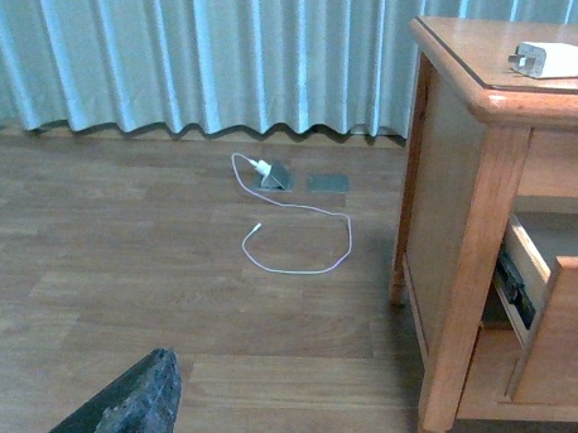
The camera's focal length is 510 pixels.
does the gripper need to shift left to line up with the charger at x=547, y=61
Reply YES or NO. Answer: NO
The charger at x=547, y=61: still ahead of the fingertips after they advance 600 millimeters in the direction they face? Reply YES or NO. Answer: NO
